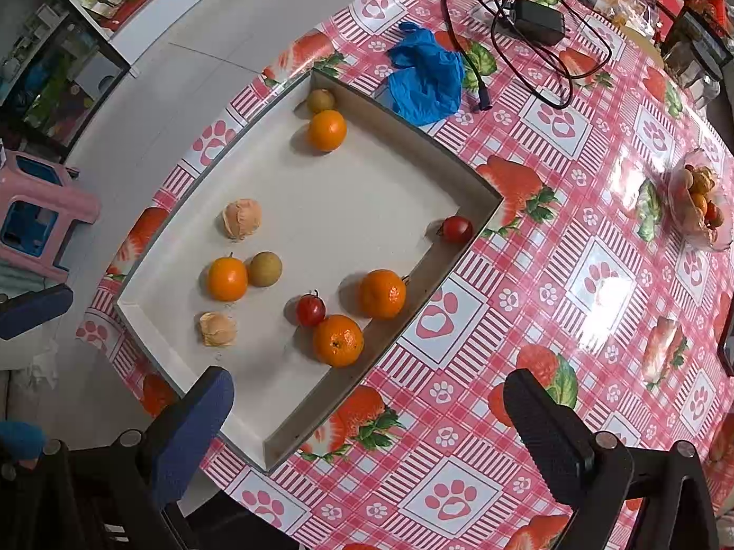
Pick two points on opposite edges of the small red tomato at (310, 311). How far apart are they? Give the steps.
Physical size: about 2.4 cm
Endpoints: (307, 294), (313, 326)
Apparent size = sqrt((313 - 307)^2 + (326 - 294)^2) = 33 px
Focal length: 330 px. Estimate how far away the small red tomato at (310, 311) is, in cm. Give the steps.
Depth = focal length * physical size / apparent size = 330 * 2.4 / 33 = 24.0 cm
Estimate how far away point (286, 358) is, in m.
0.25
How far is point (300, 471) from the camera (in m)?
0.24
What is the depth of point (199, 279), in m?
0.27
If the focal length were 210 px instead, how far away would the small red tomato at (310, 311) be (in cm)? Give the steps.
Depth = focal length * physical size / apparent size = 210 * 2.4 / 33 = 15.3 cm
